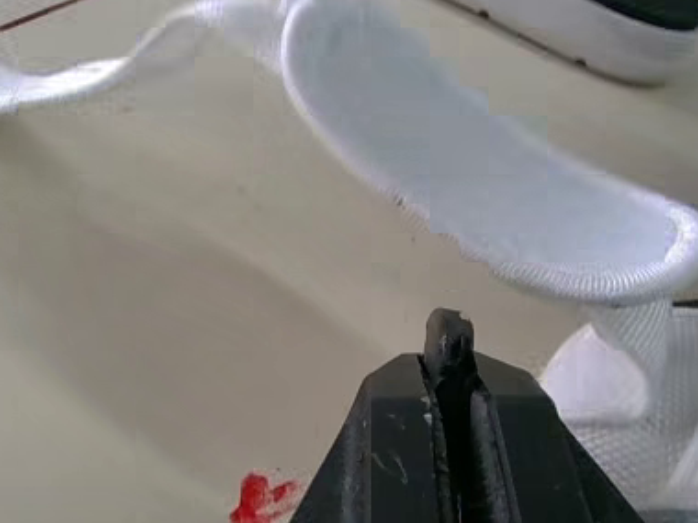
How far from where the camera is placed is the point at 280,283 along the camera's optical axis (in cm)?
16.8

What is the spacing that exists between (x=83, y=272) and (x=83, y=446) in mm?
43

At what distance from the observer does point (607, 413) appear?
4.26 inches

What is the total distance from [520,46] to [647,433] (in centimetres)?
22.7

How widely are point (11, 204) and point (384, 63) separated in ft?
0.314

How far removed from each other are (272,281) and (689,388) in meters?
0.093

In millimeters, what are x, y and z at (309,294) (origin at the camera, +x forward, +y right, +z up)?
(168, -9, -8)

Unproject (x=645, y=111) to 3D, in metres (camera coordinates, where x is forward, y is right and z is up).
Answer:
(0.296, 0.121, 0.061)

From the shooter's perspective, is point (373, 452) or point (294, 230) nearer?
point (373, 452)

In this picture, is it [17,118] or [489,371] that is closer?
[489,371]

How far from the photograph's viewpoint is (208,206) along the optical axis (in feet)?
0.590

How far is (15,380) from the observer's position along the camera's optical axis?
5.22 inches

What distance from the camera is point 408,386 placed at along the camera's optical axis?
0.081 m

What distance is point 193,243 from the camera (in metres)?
0.170

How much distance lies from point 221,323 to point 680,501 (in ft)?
0.319

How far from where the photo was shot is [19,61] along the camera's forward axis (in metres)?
0.198

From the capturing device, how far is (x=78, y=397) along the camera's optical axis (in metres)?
0.133

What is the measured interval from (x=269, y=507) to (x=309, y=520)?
0.218ft

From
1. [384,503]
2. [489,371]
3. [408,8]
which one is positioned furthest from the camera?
[408,8]

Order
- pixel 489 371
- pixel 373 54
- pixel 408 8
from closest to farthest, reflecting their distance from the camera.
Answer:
pixel 489 371 < pixel 373 54 < pixel 408 8

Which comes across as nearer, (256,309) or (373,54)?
(373,54)

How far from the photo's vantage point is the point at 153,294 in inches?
6.14

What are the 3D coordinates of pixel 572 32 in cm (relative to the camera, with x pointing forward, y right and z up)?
(29.7, 9.1, 9.3)
